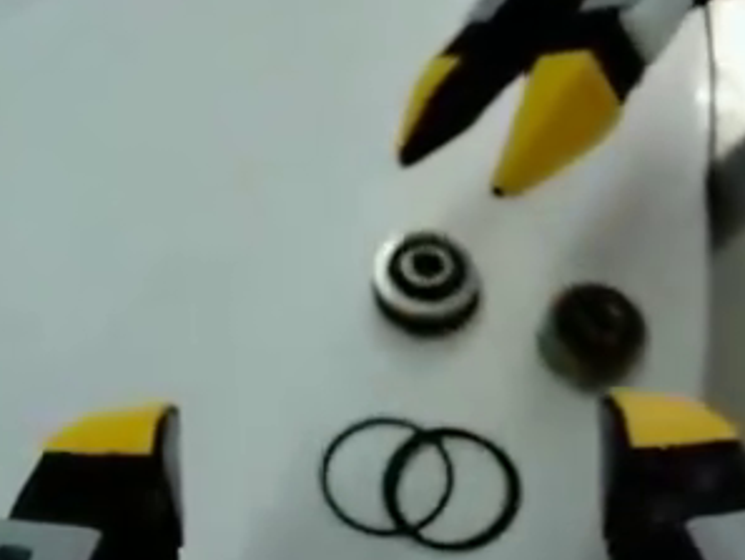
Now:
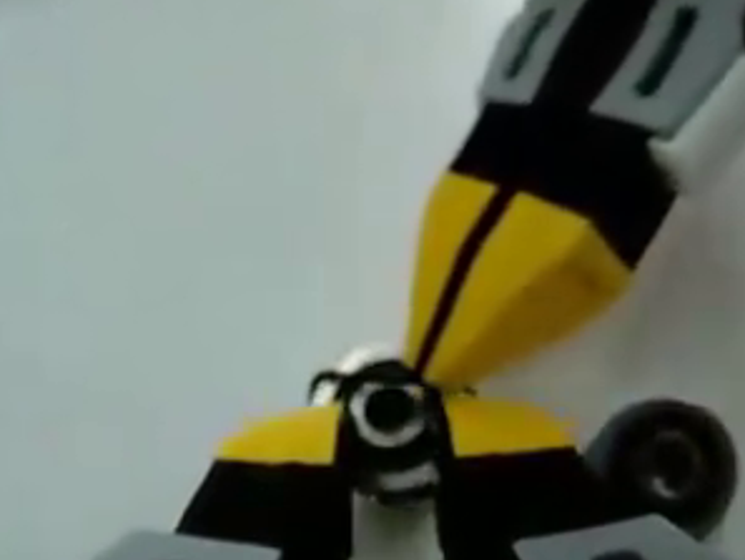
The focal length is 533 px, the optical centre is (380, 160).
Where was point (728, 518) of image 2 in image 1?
[638, 369]
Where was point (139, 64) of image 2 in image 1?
[214, 33]
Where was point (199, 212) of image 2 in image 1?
[273, 137]
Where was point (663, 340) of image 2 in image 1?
[597, 246]
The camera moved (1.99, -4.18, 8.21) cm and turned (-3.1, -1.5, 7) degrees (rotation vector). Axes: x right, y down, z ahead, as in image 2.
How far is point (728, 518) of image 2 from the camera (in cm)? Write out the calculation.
Match in image 1: (638, 369)
Lens distortion: too large to triangulate
Estimated depth ~ 9.8 cm
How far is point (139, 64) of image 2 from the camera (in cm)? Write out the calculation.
Match in image 1: (214, 33)
Lens distortion: too large to triangulate
Estimated depth ~ 29.7 cm
